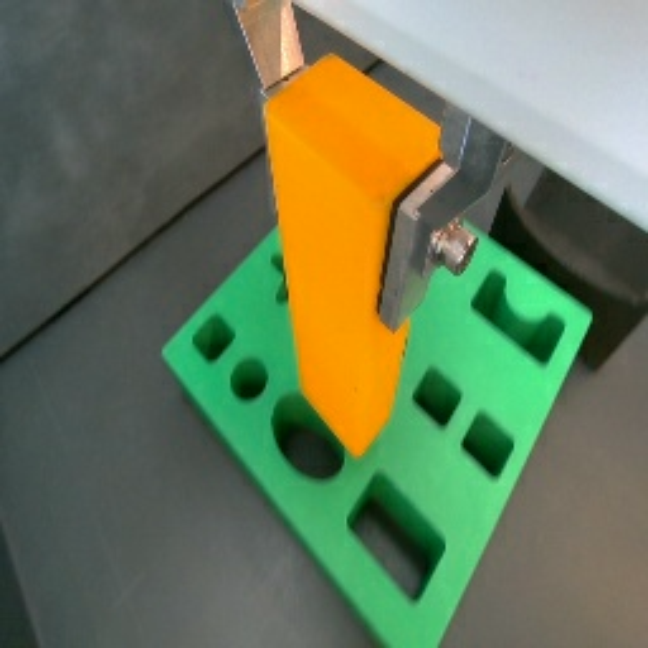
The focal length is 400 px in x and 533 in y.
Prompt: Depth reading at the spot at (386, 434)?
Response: From the lens, the spot at (386, 434) is about 26.3 cm away.

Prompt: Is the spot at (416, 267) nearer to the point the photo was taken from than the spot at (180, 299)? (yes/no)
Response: yes

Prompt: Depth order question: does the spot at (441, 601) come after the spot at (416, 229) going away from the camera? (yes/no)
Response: yes

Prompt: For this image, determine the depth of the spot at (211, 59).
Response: The distance from the camera to the spot at (211, 59) is 41.6 cm.

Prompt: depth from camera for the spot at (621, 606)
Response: The distance between the lens and the spot at (621, 606) is 25.9 cm.

